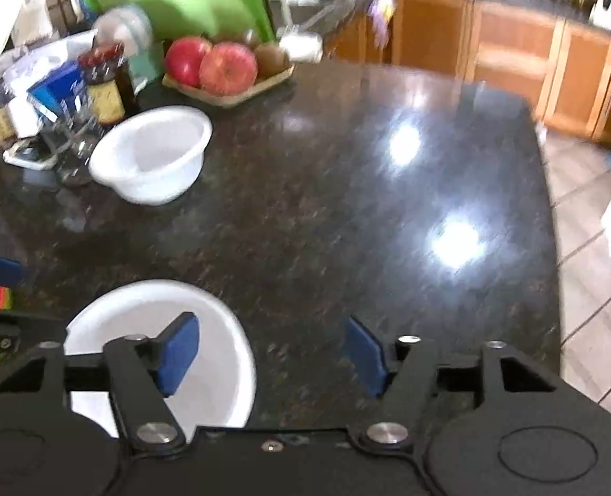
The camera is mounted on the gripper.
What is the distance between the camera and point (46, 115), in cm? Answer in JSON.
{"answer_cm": 39.6}
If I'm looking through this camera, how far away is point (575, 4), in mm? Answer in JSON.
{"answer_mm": 1868}
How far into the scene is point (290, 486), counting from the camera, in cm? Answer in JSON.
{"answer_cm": 4.8}
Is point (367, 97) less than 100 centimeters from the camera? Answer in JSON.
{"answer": true}
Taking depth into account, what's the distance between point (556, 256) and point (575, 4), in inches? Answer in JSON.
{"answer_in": 111.8}
